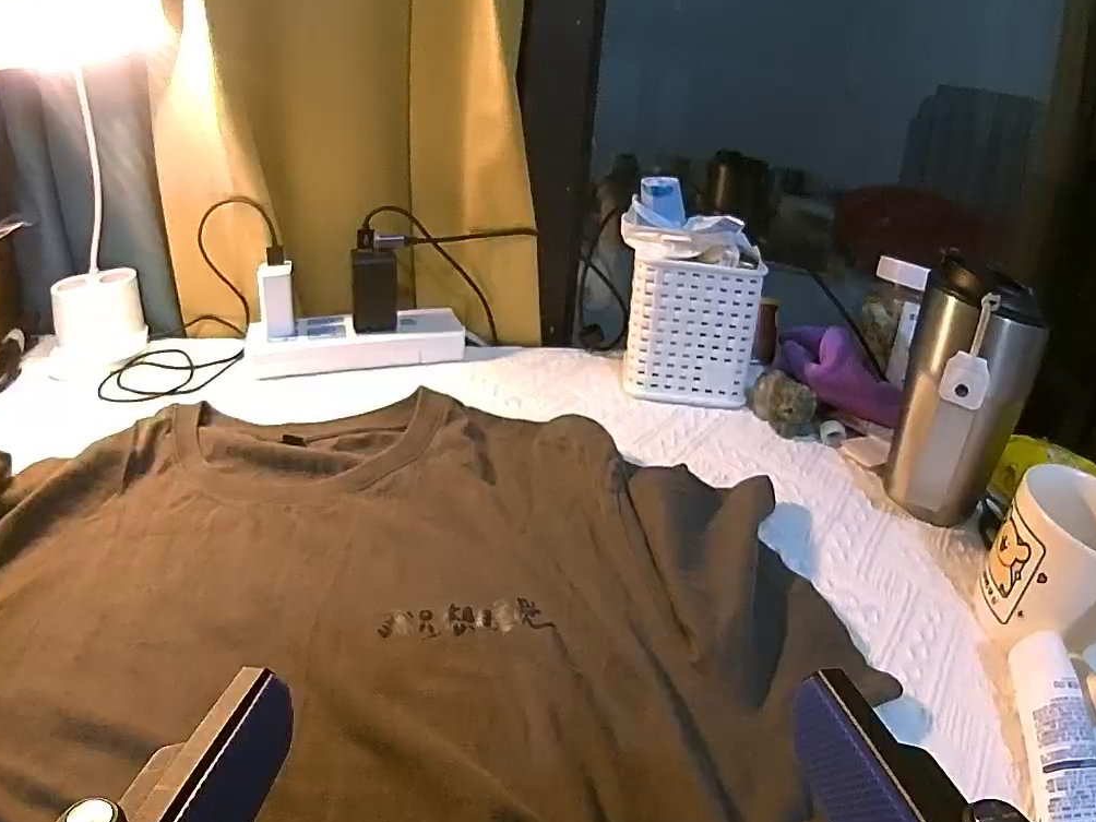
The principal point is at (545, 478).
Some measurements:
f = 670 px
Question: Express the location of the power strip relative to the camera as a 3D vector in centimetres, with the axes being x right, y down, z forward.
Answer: -9.4, -13.4, 55.2

